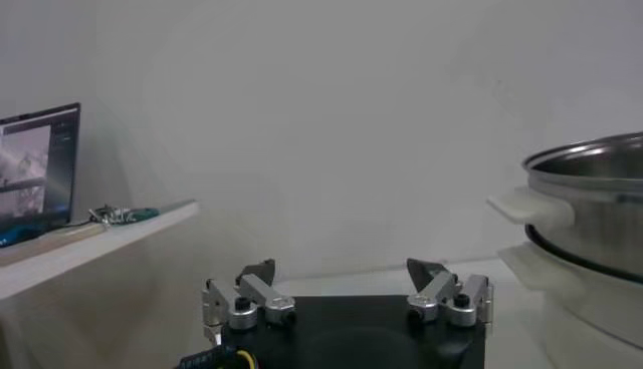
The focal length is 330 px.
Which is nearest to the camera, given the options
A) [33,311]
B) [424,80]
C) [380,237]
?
[424,80]

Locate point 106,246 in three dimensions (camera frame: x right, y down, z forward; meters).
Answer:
(-0.279, 0.075, 0.419)

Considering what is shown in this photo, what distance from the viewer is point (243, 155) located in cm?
69.5

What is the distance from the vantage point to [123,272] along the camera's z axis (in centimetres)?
80.6

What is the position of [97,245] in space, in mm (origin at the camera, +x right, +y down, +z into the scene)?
(-284, 72, 410)

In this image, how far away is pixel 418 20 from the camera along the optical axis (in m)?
0.59

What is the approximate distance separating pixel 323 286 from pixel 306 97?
37.3 cm

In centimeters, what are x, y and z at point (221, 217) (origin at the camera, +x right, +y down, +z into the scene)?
(-22.8, 6.5, 72.9)

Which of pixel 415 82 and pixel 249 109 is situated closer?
pixel 415 82

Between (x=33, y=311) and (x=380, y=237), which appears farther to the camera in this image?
(x=33, y=311)

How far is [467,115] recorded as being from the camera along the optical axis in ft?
1.95

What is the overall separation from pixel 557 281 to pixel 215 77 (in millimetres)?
658

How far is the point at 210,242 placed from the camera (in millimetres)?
745

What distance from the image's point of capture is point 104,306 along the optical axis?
83.3cm

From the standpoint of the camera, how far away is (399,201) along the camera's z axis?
0.65m

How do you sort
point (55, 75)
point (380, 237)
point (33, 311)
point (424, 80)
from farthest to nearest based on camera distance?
point (33, 311)
point (55, 75)
point (380, 237)
point (424, 80)

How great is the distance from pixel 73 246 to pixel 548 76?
75.3 centimetres

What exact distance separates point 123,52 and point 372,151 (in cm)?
58.1

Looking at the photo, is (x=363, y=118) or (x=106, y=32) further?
(x=106, y=32)

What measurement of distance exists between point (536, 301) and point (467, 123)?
311 mm

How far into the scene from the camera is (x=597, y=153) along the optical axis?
39.3cm

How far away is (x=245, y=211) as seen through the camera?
0.71 m

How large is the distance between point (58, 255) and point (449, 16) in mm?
673
